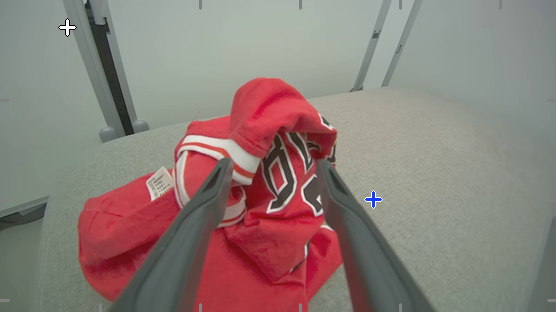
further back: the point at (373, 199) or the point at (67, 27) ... The point at (67, 27).
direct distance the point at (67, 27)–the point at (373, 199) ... 25.7 inches.
